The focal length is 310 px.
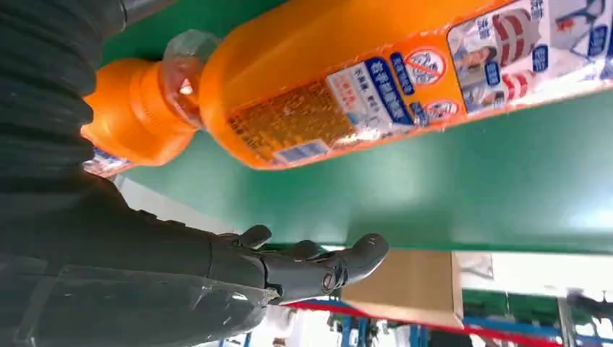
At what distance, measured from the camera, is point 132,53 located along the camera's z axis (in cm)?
21.7

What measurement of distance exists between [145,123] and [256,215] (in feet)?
1.147

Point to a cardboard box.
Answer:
[405, 290]

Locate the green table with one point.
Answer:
(448,196)

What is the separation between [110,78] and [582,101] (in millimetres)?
309

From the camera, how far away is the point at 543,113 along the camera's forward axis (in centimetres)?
21.4

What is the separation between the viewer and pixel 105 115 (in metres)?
0.206

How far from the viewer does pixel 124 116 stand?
0.680ft

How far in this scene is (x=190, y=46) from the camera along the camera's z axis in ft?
0.592

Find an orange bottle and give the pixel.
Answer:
(376,80)

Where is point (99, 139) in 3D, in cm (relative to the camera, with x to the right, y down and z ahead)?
(-14.4, -2.5, 21.5)

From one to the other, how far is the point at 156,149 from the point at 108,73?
0.190 ft

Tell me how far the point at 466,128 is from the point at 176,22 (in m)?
0.216

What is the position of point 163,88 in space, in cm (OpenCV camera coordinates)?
(-8.7, -5.3, 18.9)

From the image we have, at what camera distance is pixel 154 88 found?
19.3 centimetres

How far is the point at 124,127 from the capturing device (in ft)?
0.690

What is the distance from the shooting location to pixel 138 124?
0.693 ft
